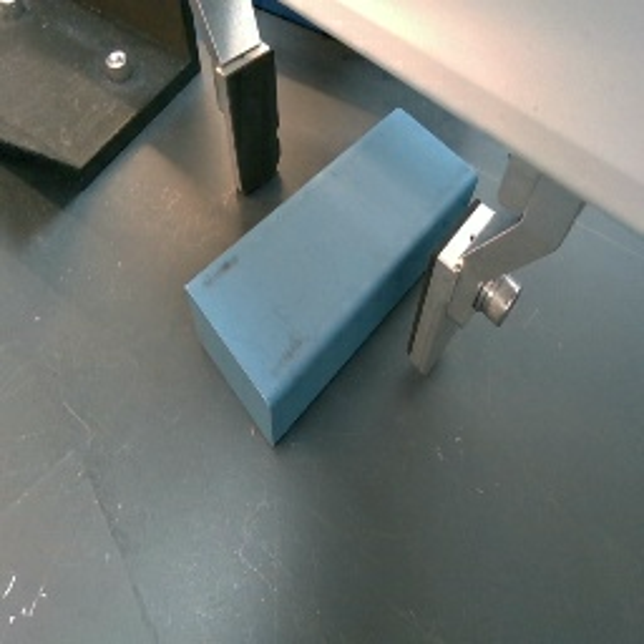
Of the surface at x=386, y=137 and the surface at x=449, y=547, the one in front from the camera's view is the surface at x=449, y=547.
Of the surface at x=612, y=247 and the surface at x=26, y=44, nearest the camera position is the surface at x=612, y=247.
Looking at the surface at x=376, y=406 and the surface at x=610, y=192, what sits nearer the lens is the surface at x=610, y=192.
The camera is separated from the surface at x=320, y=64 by 208 millimetres.
